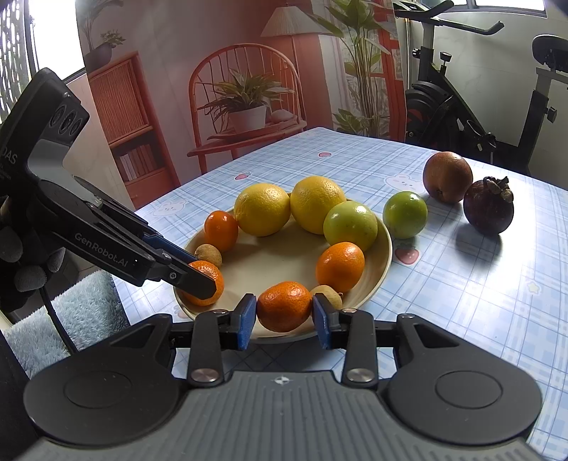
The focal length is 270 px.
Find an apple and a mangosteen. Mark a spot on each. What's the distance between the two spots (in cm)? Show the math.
Apple: at (350, 221), depth ≈ 21.3 cm
Mangosteen: at (488, 200), depth ≈ 19.8 cm
Gap in the image plane ≈ 14.6 cm
Depth gap = 21.3 - 19.8 = 1.5 cm
Straight-line distance = sqrt(gap in the image plane^2 + depth gap^2) = sqrt(14.6^2 + 1.5^2) = 14.7 cm
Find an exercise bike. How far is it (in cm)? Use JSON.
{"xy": [440, 120], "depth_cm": 92.5}
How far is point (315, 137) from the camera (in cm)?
58.7
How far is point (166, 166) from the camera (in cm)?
88.4
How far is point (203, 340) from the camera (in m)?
0.07
